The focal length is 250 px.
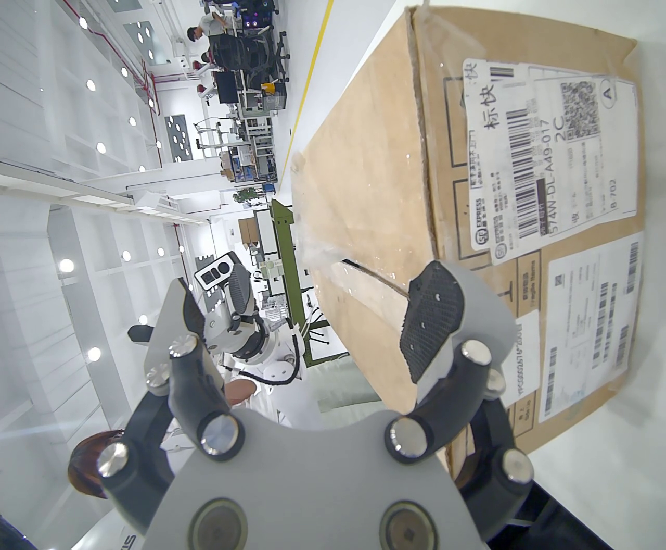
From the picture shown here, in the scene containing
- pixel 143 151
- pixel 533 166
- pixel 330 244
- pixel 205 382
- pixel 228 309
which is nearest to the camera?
pixel 205 382

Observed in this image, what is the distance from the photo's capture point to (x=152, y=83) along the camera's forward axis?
18.630ft

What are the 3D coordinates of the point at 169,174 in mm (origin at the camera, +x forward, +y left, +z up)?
(5498, 3440, 2035)

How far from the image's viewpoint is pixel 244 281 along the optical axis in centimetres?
28.9

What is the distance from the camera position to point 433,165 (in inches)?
3.69

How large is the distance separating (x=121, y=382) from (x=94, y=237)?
274.2 cm

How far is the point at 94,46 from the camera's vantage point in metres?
4.135

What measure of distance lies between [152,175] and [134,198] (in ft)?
2.064

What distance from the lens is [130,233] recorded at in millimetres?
5384

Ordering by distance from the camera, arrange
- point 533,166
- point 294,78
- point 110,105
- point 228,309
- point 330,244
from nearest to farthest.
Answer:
1. point 533,166
2. point 330,244
3. point 228,309
4. point 294,78
5. point 110,105

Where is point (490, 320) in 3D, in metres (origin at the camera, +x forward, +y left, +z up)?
(0.077, -0.055, -0.018)

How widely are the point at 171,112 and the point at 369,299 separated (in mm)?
7722

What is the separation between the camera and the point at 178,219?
256.37 inches

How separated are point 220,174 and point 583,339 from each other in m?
6.604

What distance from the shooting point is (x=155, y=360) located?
8.1 cm

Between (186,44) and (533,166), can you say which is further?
(186,44)

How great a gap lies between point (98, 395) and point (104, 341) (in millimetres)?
998

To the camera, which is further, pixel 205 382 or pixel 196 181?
pixel 196 181

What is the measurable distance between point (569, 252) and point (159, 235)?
25.226ft

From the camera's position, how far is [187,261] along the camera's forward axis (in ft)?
22.774

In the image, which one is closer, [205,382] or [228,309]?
[205,382]

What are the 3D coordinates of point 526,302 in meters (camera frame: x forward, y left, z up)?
(0.114, -0.100, -0.019)

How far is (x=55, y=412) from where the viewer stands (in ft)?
11.226
